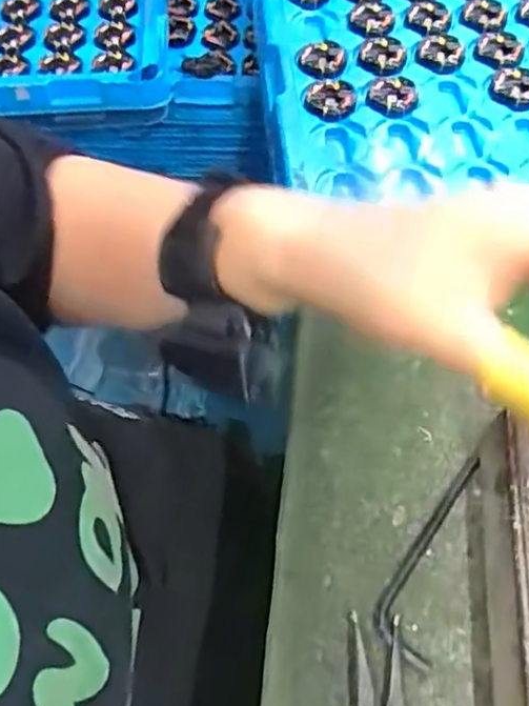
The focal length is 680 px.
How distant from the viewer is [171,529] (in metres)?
0.490

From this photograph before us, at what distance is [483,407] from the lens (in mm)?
357

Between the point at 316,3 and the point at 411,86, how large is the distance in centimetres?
11.5

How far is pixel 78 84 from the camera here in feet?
1.519

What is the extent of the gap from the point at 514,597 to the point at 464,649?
4.5cm

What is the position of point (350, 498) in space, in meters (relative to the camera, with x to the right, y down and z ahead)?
(0.040, 0.066, 0.335)

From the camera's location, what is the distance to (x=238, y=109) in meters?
0.534

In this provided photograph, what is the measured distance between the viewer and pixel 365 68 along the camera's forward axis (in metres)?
0.433

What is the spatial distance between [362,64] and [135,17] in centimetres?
20.8

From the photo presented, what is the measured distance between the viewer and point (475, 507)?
1.091 ft

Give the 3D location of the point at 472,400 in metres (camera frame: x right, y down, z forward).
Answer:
(0.105, 0.022, 0.359)

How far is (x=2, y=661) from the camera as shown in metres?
0.241

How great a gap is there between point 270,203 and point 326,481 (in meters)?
0.136

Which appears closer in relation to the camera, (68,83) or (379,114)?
(379,114)

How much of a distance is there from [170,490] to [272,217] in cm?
26.3

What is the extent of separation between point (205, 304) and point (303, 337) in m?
0.070

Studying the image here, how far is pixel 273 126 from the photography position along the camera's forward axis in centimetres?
42.1

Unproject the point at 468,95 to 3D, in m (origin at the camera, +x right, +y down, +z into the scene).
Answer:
(0.131, -0.166, 0.427)

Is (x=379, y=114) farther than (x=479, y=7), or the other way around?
(x=479, y=7)

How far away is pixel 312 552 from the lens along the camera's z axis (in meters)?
0.326
